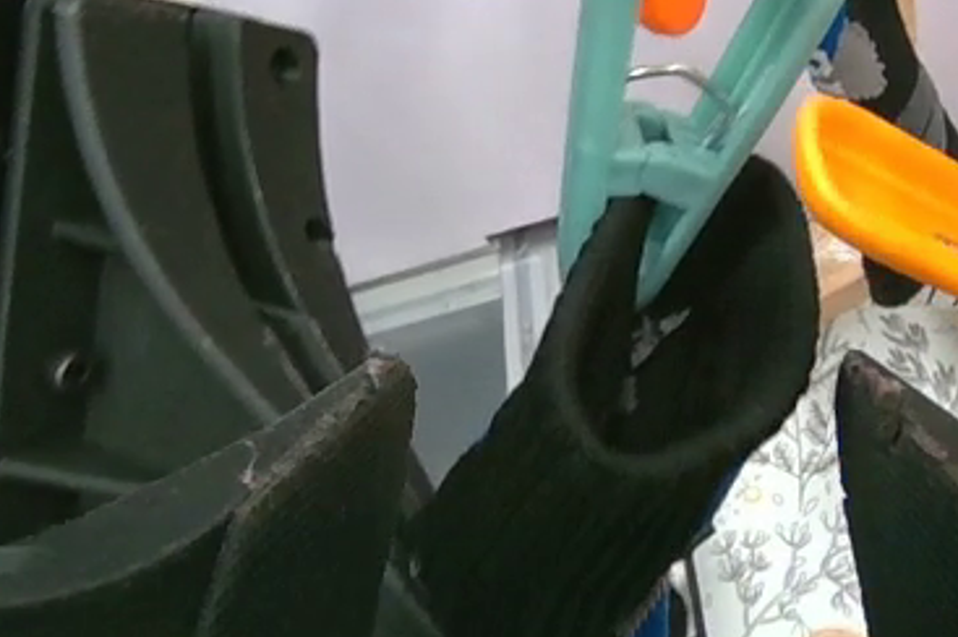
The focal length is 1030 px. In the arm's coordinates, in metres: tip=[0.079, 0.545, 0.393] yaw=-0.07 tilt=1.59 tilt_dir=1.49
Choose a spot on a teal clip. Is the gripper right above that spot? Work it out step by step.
Teal clip: pixel (700, 165)
Going straight down, the gripper lands at: (620, 375)
Gap right in the picture ≈ 0.021 m
Gap up in the picture ≈ 0.002 m
Picture right, in the arm's axes = (cos(yaw), sin(yaw)) = (cos(-0.07), sin(-0.07)) = (0.998, -0.070)
Picture up, in the arm's axes = (-sin(yaw), cos(yaw)) = (0.070, 0.998)
Move = gap right × picture right + gap up × picture up = 0.021 × (0.998, -0.070) + 0.002 × (0.070, 0.998) = (0.021, 0.001) m
Target = tip + move = (0.079, 0.545) + (0.021, 0.001) = (0.100, 0.546) m
Length of the move = √(0.021² + 0.001²) = 0.021 m
Lined up (within 0.02 m)? 0.021 ≥ 0.02, so no
